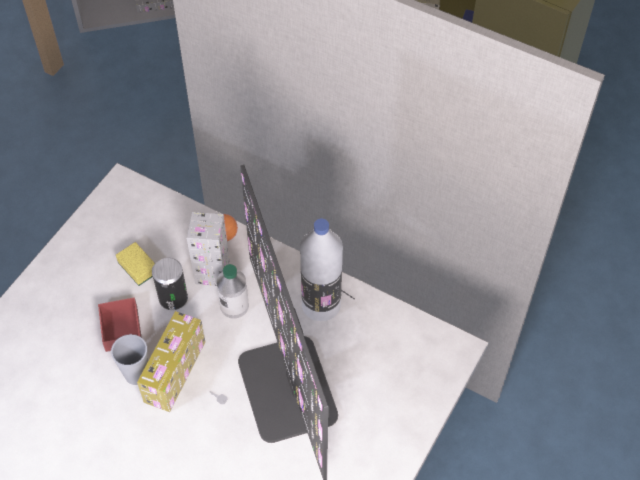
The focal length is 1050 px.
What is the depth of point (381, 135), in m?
2.482
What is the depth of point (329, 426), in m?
2.188
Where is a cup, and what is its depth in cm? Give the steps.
Pixel: (129, 355)
Opposite edges: (120, 337), (141, 371)
Size in the image = √((141 - 120)² + (371 - 337)²) = 40 px
Real size ≈ 8.4 cm
Distance from the camera = focal length × real size / size in the image = 1050 × 8.4 / 40 = 220.5 cm
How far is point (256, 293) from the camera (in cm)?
237.2
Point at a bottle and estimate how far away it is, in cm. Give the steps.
Pixel: (321, 272)
Opposite edges: (301, 270), (341, 270)
Size in the image = 341 - 301 = 40 px
Real size ≈ 8.3 cm
Distance from the camera = focal length × real size / size in the image = 1050 × 8.3 / 40 = 217.9 cm
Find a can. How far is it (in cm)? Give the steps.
Pixel: (170, 283)
Opposite edges: (155, 286), (184, 281)
Size in the image = √((184 - 155)² + (286 - 281)²) = 29 px
Real size ≈ 6.2 cm
Distance from the camera = focal length × real size / size in the image = 1050 × 6.2 / 29 = 224.5 cm
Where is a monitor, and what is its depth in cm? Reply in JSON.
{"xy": [267, 359], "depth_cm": 226.7}
